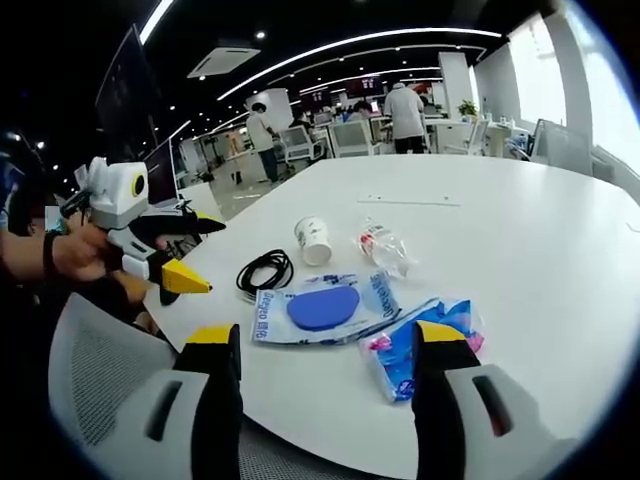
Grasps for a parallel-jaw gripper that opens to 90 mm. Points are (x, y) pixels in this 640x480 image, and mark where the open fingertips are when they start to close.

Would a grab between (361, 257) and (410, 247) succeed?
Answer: Yes

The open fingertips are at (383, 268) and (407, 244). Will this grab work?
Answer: Yes

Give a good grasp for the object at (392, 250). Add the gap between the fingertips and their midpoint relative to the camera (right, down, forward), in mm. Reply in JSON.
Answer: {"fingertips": [[365, 257], [407, 249]], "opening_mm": 75, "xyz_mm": [107, 28, 345]}

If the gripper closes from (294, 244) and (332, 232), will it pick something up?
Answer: Yes

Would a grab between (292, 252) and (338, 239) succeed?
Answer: Yes

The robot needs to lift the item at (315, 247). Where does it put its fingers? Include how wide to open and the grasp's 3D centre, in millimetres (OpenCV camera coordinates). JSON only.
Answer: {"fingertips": [[294, 245], [333, 234]], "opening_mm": 80, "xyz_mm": [-18, 6, 410]}

